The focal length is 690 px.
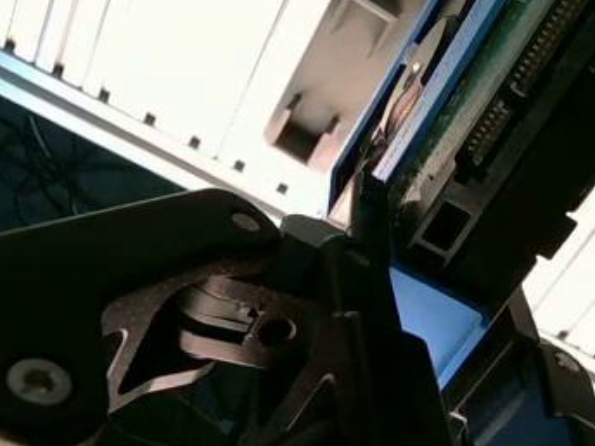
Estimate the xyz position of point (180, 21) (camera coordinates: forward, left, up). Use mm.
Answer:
(542, 86, 150)

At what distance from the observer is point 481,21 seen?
15.0 cm

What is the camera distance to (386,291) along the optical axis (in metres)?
0.112

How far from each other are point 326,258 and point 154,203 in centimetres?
2.9

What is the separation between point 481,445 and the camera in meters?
0.123

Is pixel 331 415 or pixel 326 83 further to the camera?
pixel 326 83

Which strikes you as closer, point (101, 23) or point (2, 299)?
point (2, 299)

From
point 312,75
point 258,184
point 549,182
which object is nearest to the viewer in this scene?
point 549,182

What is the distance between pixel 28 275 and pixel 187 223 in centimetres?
2.7

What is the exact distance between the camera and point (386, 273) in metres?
0.117

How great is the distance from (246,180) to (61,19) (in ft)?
0.602

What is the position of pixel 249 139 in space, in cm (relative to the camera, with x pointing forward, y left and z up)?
(57.0, 3.7, 6.7)

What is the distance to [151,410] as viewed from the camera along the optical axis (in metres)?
1.816

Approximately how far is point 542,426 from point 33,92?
558mm

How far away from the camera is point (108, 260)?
92mm

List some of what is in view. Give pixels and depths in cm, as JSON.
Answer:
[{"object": "disk", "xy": [563, 37], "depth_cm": 12.1}]

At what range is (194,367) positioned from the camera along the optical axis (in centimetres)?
11.2

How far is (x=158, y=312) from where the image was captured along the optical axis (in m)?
0.108
